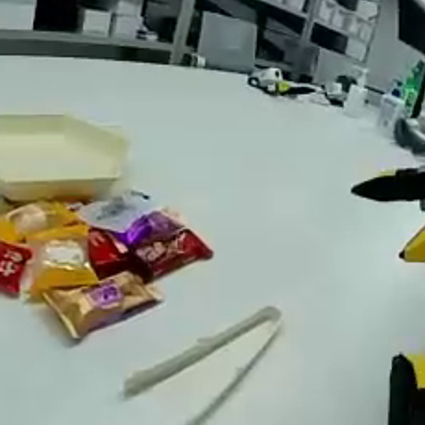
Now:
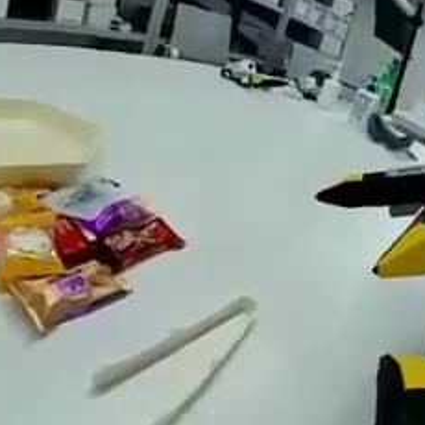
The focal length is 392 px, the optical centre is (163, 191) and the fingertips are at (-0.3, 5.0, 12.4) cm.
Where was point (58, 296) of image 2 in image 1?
[91, 305]
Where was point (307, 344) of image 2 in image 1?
[329, 352]
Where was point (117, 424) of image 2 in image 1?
out of view
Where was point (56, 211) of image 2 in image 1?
[89, 224]
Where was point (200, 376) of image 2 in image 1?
[225, 381]
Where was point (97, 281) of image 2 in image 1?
[128, 291]
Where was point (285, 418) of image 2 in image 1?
[305, 422]
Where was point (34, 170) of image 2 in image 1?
[66, 185]
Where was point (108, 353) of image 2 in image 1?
[139, 359]
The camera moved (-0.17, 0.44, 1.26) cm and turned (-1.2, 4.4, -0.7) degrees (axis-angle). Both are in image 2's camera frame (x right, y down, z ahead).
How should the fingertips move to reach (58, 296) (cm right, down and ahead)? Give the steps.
In image 1: (91, 305)
Lens distortion: small
With the camera's turn undone = (91, 305) rotated by (1.2, -4.4, 0.7) degrees = (59, 297)
Disparity in x = 59 - 58 = 1 px, too small to triangulate
Depth by eye ~ 24.0 cm
Right of the camera ~ -6.8 cm
Down from the camera ~ 6.8 cm
Offset = (right, down, depth) - fingertips = (-6.8, 6.8, 24.0) - (-0.3, 5.0, 12.4) = (-6.5, 1.8, 11.6) cm
Would the fingertips close on that exact spot? no
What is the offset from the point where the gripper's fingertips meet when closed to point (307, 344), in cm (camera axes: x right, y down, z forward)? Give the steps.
In image 1: (329, 352)
Lens distortion: too large to triangulate
Depth by eye ~ 27.4 cm
Right of the camera ~ 11.2 cm
Down from the camera ~ 11.9 cm
Offset = (right, down, depth) - fingertips = (11.2, 11.9, 27.4) - (-0.3, 5.0, 12.4) = (11.5, 6.9, 15.0) cm
Would the fingertips close on that exact spot? no
